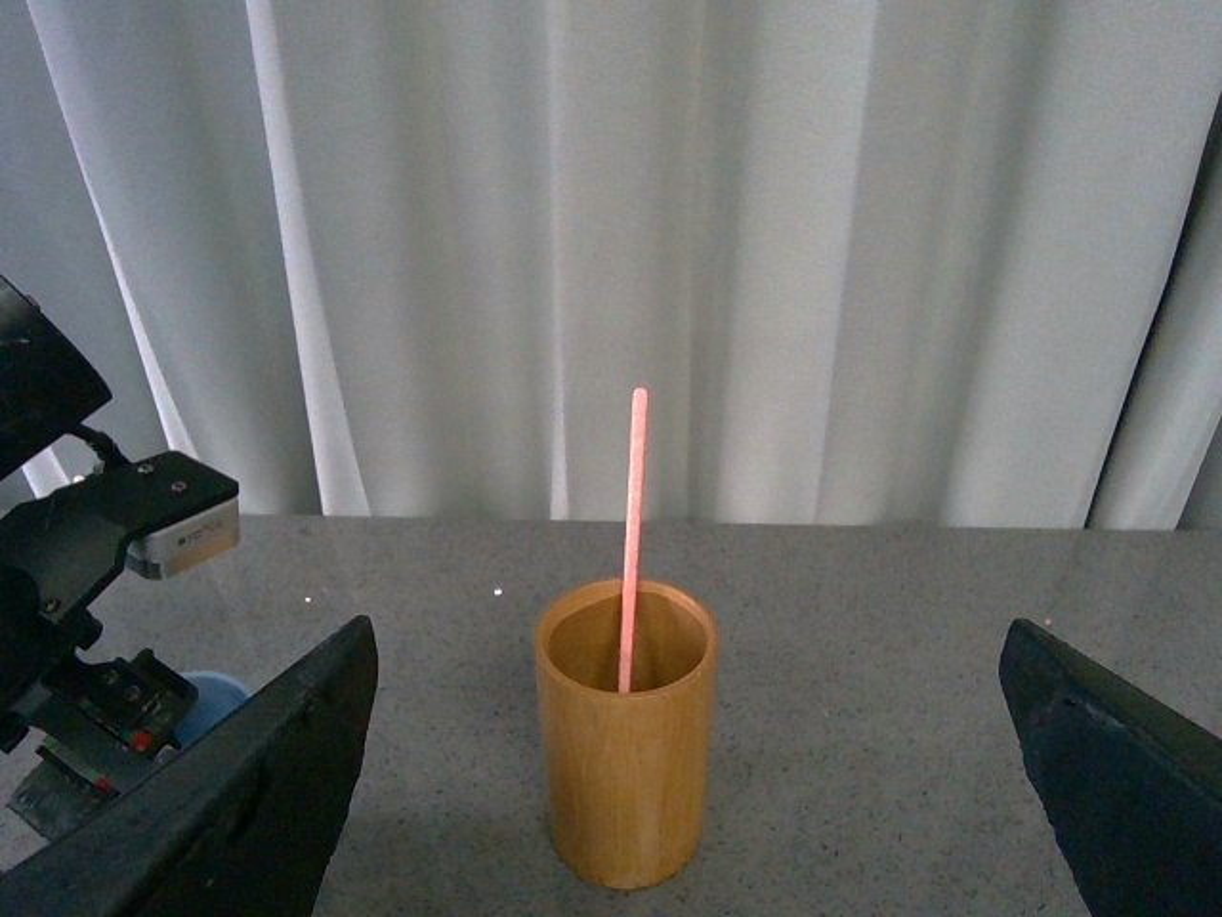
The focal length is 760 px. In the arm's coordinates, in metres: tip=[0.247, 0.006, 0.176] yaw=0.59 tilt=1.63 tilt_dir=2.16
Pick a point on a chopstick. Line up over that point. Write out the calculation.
Chopstick: pixel (631, 535)
Spot straight below the gripper: below the picture
Offset right in the picture ≈ -0.003 m
Offset up in the picture ≈ 0.231 m
Picture right, in the arm's axes = (cos(yaw), sin(yaw)) = (cos(0.59), sin(0.59)) = (0.831, 0.556)
Picture up, in the arm's axes = (-sin(yaw), cos(yaw)) = (-0.556, 0.831)
Move = offset right * picture right + offset up * picture up = -0.003 * (0.831, 0.556) + 0.231 * (-0.556, 0.831) = (-0.131, 0.190) m
Target = tip + move = (0.247, 0.006) + (-0.131, 0.190) = (0.116, 0.196) m
Length of the move = sqrt((-0.131)^2 + 0.190^2) = 0.231 m
Lined up before the move (within 0.02 m)? 0.231 >= 0.02, so no
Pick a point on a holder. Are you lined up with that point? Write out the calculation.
Holder: pixel (627, 755)
Spot straight below the gripper: below the picture
Offset right in the picture ≈ -0.007 m
Offset up in the picture ≈ 0.150 m
Picture right, in the arm's axes = (cos(yaw), sin(yaw)) = (cos(0.59), sin(0.59)) = (0.831, 0.556)
Picture up, in the arm's axes = (-sin(yaw), cos(yaw)) = (-0.556, 0.831)
Move = offset right * picture right + offset up * picture up = -0.007 * (0.831, 0.556) + 0.150 * (-0.556, 0.831) = (-0.089, 0.121) m
Target = tip + move = (0.247, 0.006) + (-0.089, 0.121) = (0.158, 0.127) m
Length of the move = sqrt((-0.089)^2 + 0.121^2) = 0.150 m
Lined up (within 0.02 m)? 0.150 >= 0.02, so no
